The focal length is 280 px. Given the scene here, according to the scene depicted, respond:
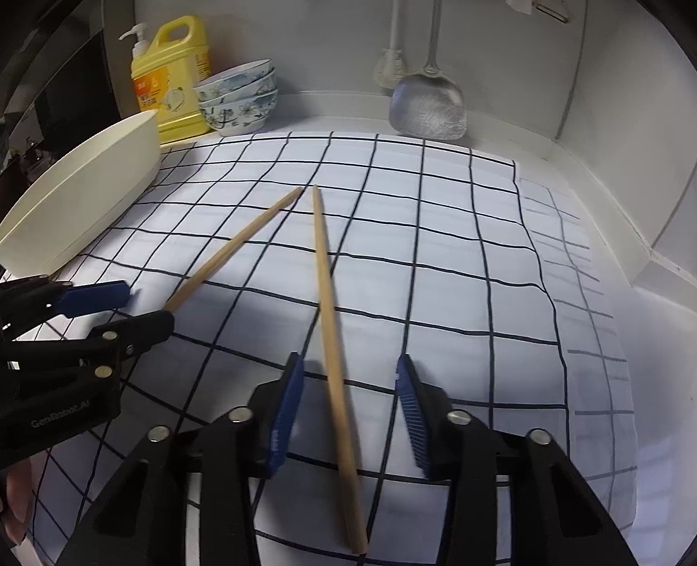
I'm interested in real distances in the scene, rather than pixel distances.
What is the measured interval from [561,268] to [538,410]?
124 mm

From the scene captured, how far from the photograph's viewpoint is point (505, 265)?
0.544 feet

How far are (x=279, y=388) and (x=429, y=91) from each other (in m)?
0.329

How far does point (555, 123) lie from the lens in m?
0.296

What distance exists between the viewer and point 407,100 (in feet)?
0.878

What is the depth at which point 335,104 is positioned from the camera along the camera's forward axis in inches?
14.23

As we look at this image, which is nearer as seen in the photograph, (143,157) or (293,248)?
(293,248)

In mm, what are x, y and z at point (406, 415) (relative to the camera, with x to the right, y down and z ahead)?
(23, 51, 99)

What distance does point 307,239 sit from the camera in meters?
0.181

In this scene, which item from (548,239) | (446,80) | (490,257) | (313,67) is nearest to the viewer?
(490,257)

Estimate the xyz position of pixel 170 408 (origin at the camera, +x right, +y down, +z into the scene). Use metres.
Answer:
(-0.088, 0.060, 0.106)

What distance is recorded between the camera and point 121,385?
109mm

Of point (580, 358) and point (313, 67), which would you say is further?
point (313, 67)

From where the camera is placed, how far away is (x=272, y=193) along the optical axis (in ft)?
0.718

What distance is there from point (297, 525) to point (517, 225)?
24.7 cm

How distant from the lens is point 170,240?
185mm

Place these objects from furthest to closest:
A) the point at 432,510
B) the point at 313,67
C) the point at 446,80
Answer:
the point at 313,67 → the point at 446,80 → the point at 432,510

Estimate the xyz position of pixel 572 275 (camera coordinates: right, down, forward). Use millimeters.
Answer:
(176, -9, 167)

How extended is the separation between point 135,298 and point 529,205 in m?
0.327

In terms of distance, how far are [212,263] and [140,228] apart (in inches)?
4.30

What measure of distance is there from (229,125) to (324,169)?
0.613ft

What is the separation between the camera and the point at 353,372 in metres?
0.124

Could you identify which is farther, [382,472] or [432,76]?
[432,76]
